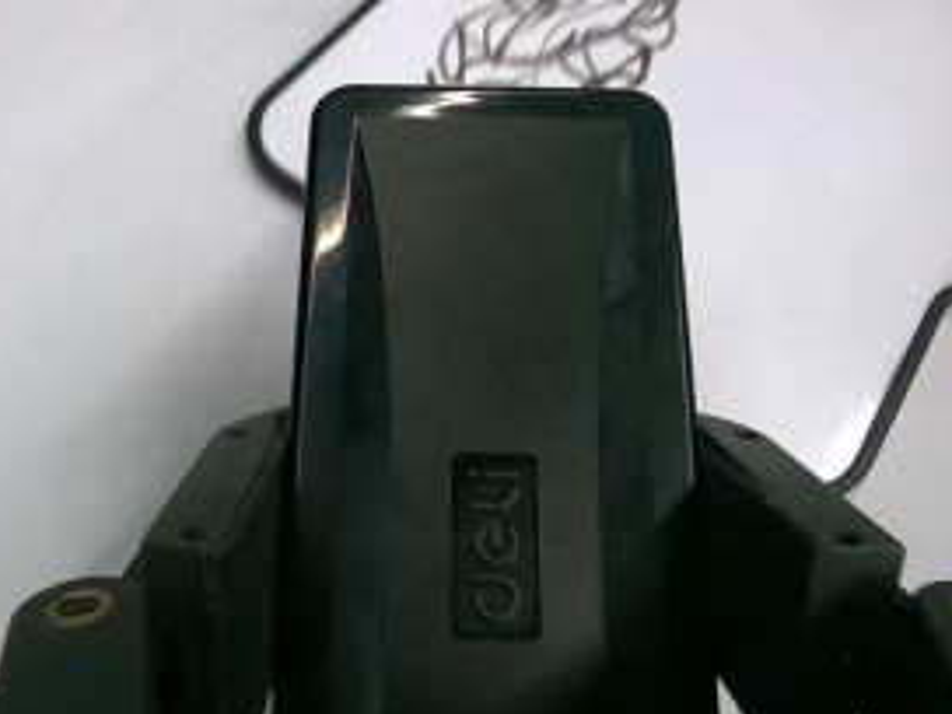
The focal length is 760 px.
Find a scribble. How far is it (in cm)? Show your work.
Pixel: (523, 43)
Opposite edges: (442, 43), (666, 43)
Apparent size = 666 − 442 = 224 px
Physical size ≈ 6.1 cm
Depth = focal length × physical size ÷ apparent size = 760 × 6.1 ÷ 224 = 20.7 cm
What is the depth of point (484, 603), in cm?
7.8
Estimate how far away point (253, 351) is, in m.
0.168
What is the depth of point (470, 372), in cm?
8.4
